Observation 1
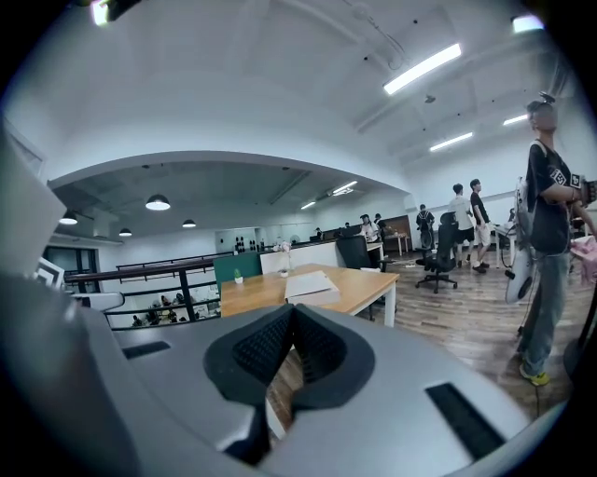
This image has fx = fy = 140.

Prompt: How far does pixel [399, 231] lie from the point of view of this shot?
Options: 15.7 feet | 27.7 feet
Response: 15.7 feet

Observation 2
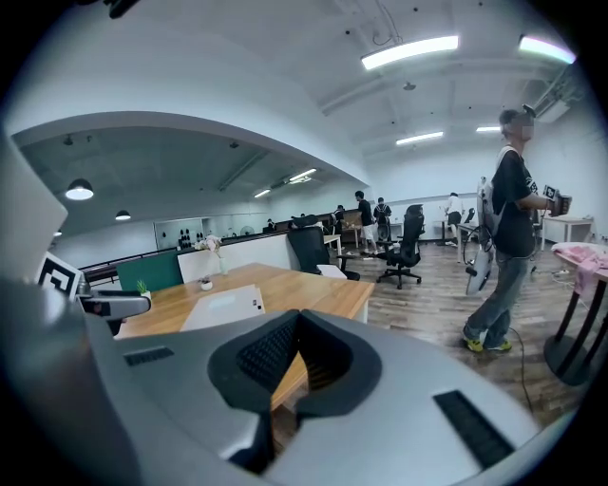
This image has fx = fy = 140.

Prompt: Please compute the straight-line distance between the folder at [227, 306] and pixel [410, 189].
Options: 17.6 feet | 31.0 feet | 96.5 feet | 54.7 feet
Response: 17.6 feet

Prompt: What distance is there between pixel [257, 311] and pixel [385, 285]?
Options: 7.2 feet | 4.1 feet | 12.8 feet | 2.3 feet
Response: 7.2 feet

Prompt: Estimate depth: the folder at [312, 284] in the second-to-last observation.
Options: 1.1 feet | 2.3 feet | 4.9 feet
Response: 2.3 feet

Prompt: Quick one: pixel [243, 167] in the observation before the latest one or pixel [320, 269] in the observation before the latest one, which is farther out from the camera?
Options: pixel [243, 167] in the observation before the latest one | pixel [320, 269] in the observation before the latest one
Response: pixel [243, 167] in the observation before the latest one

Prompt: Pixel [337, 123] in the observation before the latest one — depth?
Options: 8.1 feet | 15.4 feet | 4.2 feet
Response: 8.1 feet

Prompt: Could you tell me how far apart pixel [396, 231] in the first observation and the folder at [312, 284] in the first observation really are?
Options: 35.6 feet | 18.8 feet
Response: 18.8 feet

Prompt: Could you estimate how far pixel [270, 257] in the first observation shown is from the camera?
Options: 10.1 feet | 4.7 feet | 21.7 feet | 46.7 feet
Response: 4.7 feet

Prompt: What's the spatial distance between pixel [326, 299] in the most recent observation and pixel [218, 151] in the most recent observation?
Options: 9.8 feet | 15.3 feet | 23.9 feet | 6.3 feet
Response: 15.3 feet

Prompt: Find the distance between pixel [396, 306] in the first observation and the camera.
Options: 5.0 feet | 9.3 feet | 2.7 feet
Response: 5.0 feet

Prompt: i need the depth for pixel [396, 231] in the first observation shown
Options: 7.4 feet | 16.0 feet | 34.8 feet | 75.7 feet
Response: 16.0 feet

